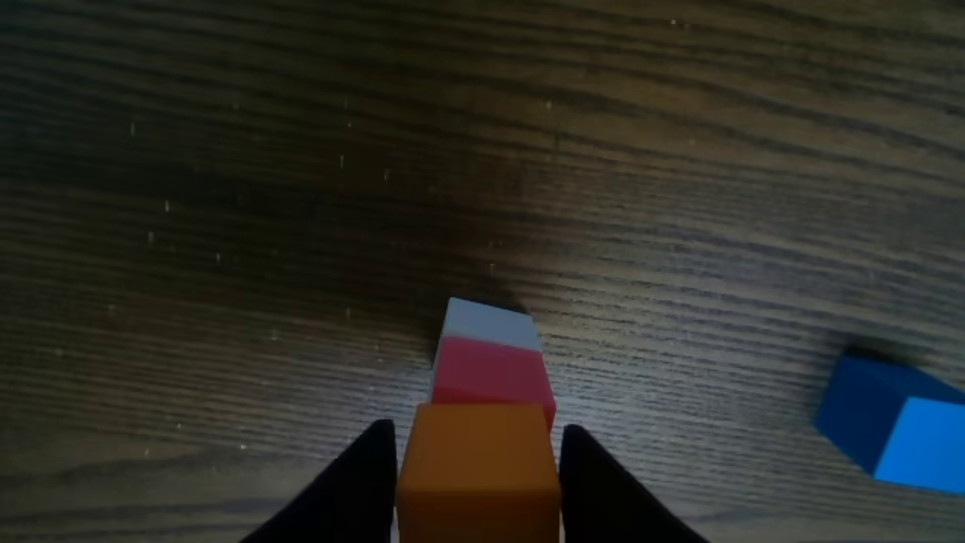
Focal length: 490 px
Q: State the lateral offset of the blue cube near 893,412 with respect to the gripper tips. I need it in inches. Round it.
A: right 4in
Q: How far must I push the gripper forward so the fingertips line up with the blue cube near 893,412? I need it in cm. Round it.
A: 4cm
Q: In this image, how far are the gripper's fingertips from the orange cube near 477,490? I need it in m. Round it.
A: 0.02m
